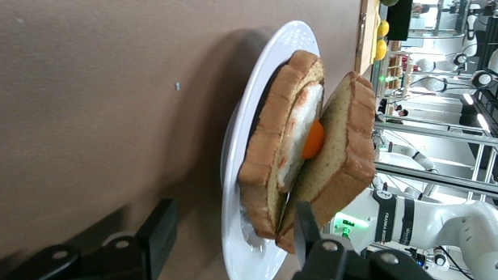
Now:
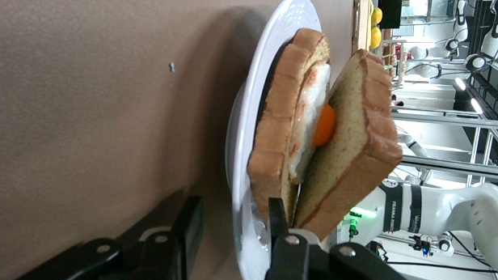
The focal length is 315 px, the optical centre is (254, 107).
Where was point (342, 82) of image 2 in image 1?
[334, 101]
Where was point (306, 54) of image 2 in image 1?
[299, 76]
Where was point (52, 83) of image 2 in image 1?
[78, 103]
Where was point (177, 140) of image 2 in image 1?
[177, 149]
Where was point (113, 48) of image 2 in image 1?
[128, 72]
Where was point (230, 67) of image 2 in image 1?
[230, 84]
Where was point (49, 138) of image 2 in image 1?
[73, 147]
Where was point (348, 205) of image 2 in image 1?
[327, 215]
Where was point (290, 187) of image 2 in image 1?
[278, 195]
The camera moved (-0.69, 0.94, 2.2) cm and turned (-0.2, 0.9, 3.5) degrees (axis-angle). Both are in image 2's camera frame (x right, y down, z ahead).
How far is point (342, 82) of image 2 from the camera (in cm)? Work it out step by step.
In image 1: (334, 101)
Lens distortion: small
Corrected for the turn = (334, 101) rotated by (0.2, -0.9, -3.5) degrees = (328, 95)
Disparity in x = 328 - 342 = -14 px
Pixels from centre = 328 - 254 = 74 px
Depth = (focal length × move right - pixels from centre × move ahead) / disparity = (315 × (-0.69) - 74 × 2.2) / (-14) = (-217.35 - 162.8) / (-14) = -380.15 / (-14) = 27.2 cm
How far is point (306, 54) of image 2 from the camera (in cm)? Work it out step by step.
In image 1: (299, 76)
Lens distortion: small
Corrected for the turn = (299, 76) rotated by (0.2, -0.9, -3.5) degrees = (292, 72)
Disparity in y = 72 - 54 = 18 px
Pixels from centre = 72 - 107 = -35 px
Depth = (focal length × move down - pixels from centre × move ahead) / disparity = (315 × 0.94 - (-35) × 2.2) / 18 = (296.1 - (-77)) / 18 = 373.1 / 18 = 20.7 cm
